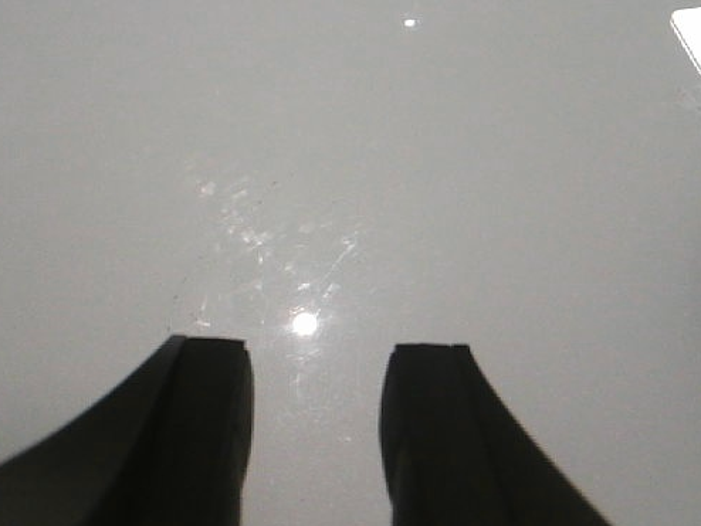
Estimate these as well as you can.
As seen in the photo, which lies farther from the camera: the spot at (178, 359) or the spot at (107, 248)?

the spot at (107, 248)

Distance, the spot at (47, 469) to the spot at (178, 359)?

33 millimetres

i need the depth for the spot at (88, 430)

86 millimetres

